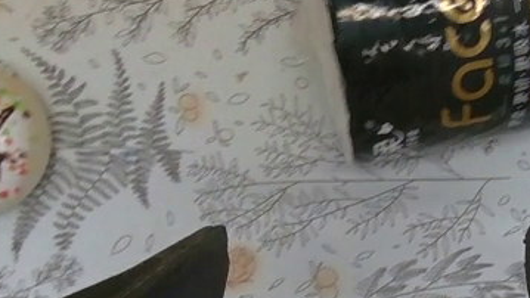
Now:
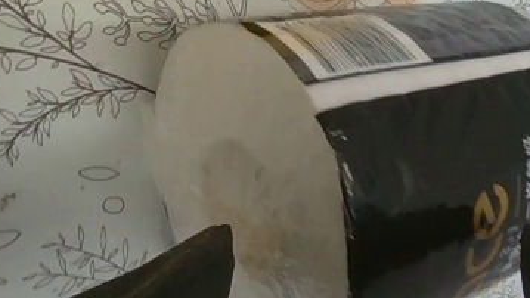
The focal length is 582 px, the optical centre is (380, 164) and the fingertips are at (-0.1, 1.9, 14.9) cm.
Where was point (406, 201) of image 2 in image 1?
out of view
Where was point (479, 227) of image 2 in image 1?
[448, 7]
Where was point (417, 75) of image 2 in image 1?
out of view
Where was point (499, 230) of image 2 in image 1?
[482, 17]
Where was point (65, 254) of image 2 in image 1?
[274, 111]
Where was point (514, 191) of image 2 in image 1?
out of view
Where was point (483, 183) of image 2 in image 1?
out of view
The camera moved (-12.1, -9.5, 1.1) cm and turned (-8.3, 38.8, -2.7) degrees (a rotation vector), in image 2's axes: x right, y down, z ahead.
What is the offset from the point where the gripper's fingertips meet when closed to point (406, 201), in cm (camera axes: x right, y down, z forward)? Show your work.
In image 1: out of view, so can't triangulate
Estimated depth ≈ 12.7 cm
Right of the camera = (x − centre x) × depth ÷ focal length = (406 − 380) × 12.7 ÷ 582 = 0.6 cm
Down from the camera = (y − centre y) × depth ÷ focal length = (201 − 164) × 12.7 ÷ 582 = 0.8 cm
From the fingertips = (right, down, depth) − fingertips = (0.6, 0.8, 12.7) − (-0.1, 1.9, 14.9) = (0.7, -1.1, -2.2) cm
Is that point where the fingertips would close? no
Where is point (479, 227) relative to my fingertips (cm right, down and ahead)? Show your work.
In image 1: (448, 7)
Lens distortion: small
Without the rotation = (448, 7) rotated by (8.3, -38.8, 2.7) degrees = (17, -135)
Shift in x = 17 − 479 = -462 px
Pixels from centre = 17 − 380 = -363 px
Depth = (focal length × move right − pixels from centre × move ahead) ÷ shift = (582 × (-12.1) − (-363) × 1.1) ÷ (-462) = (-7042.2 − (-399.3)) ÷ (-462) = -6642.9 ÷ (-462) = 14.4 cm
Right of the camera = (x − centre x) × depth ÷ focal length = (479 − 380) × 14.4 ÷ 582 = 2.4 cm
Down from the camera = (y − centre y) × depth ÷ focal length = (227 − 164) × 14.4 ÷ 582 = 1.6 cm
From the fingertips = (right, down, depth) − fingertips = (2.4, 1.6, 14.4) − (-0.1, 1.9, 14.9) = (2.5, -0.3, -0.5) cm
Is that point where the fingertips would close? maybe
